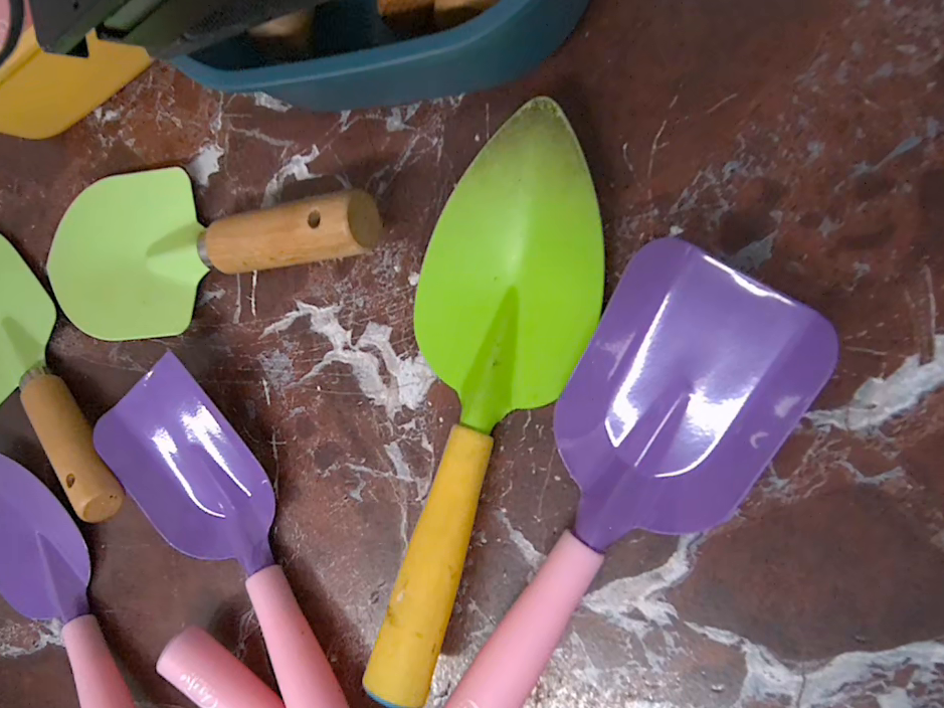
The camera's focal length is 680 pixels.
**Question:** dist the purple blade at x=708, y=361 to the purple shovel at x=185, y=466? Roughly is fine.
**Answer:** About 9 inches, straight-line.

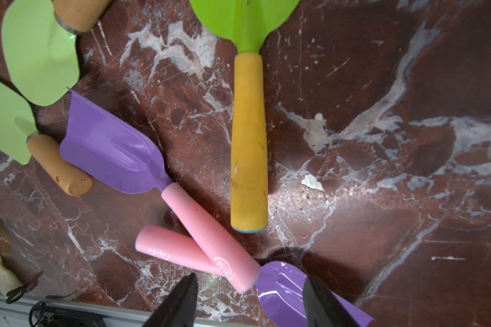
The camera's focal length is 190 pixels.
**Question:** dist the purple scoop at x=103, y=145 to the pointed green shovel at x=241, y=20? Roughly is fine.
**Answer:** About 6 inches, straight-line.

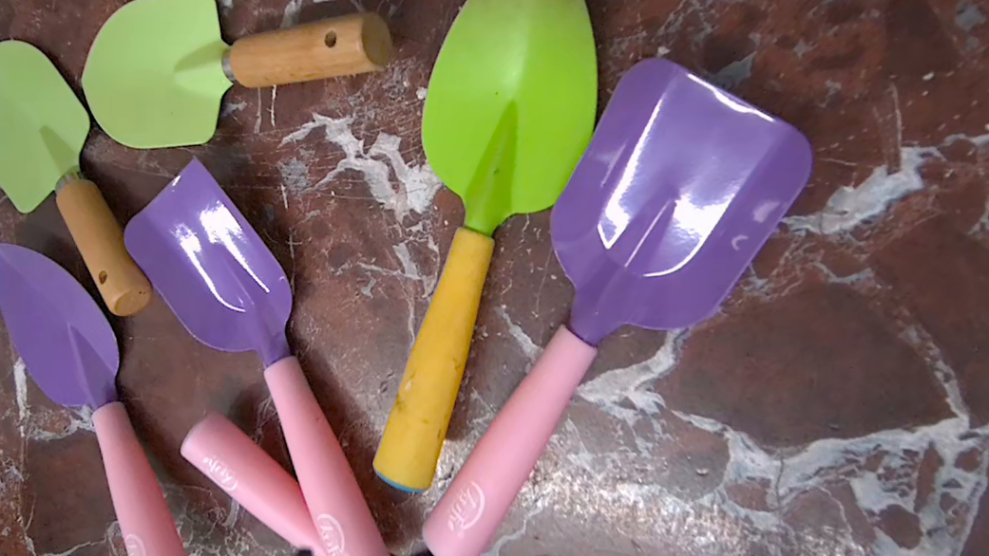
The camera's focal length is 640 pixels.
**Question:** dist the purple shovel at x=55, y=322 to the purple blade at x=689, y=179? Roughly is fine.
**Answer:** About 14 inches, straight-line.

